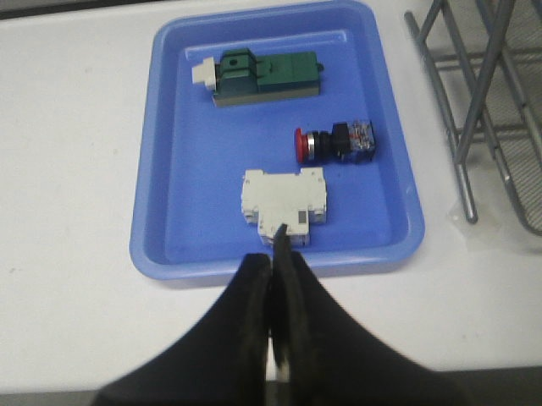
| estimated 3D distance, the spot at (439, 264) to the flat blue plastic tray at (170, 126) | 31 cm |
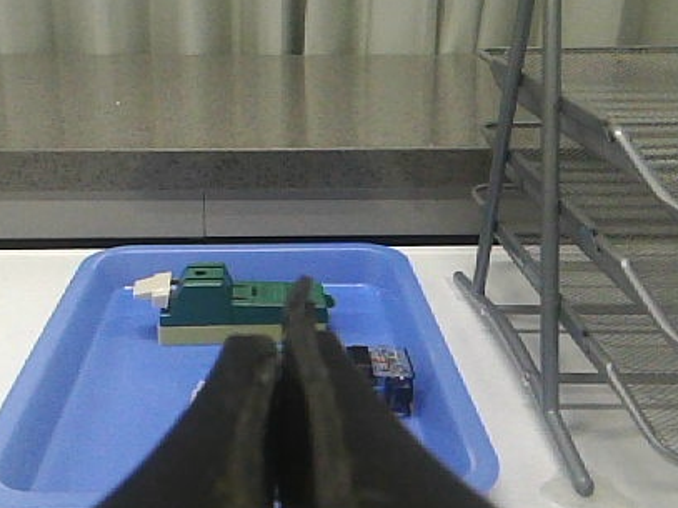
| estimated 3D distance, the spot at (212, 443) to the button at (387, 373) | 41 cm |
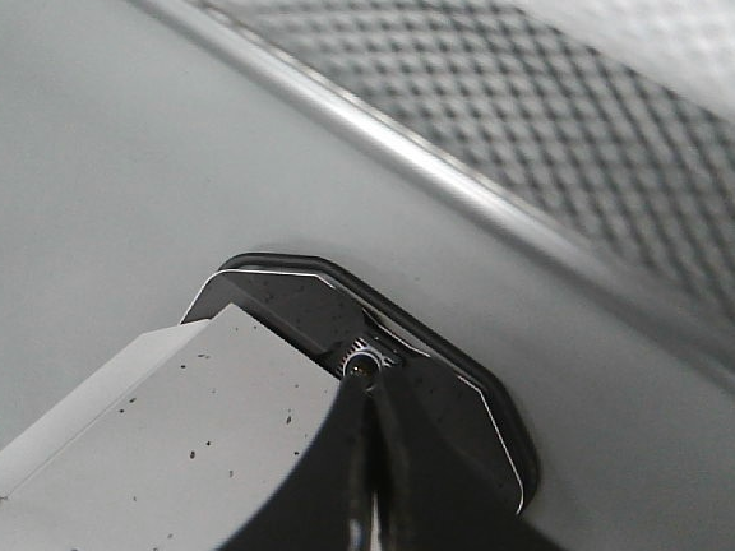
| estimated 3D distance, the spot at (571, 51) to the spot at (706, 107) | 4 cm |
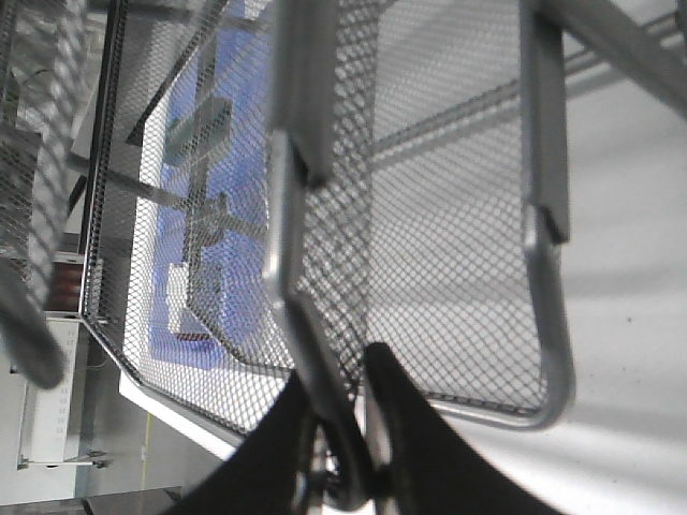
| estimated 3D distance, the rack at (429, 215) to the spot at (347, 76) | 13 cm |
